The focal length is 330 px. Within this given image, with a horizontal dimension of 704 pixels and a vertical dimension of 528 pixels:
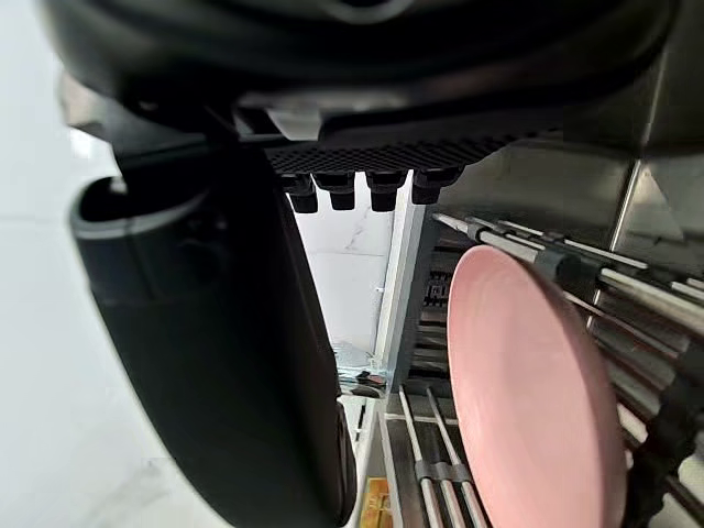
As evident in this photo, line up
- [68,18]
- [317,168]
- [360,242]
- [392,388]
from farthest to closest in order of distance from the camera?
1. [360,242]
2. [392,388]
3. [317,168]
4. [68,18]

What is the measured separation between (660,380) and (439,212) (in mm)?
211

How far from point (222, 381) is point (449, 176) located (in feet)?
0.322

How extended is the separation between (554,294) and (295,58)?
147 mm

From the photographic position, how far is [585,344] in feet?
0.437

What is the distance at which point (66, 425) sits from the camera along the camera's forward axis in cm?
58.6

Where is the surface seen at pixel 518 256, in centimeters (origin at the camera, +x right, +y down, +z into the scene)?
(8.5, -0.6, 17.6)

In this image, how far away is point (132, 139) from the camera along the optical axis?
0.049 metres

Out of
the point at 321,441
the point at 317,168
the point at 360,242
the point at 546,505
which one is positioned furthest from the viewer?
the point at 360,242

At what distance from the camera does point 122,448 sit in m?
0.604

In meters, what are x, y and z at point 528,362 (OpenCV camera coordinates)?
(0.116, 0.064, 0.228)

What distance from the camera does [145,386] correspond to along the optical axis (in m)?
0.052

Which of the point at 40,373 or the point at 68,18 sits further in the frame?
the point at 40,373

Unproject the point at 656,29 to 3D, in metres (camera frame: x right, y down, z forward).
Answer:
(0.039, -0.031, 0.042)

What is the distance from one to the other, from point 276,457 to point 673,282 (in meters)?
0.144

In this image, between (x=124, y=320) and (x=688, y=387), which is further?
(x=688, y=387)

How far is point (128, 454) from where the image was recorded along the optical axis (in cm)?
60.8

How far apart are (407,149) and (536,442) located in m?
0.232

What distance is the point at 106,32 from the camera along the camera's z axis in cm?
4.2

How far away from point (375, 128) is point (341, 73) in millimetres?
13

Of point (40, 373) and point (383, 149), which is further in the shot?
point (40, 373)

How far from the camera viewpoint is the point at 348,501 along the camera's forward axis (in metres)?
0.079

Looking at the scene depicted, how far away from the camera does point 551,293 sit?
0.150 meters
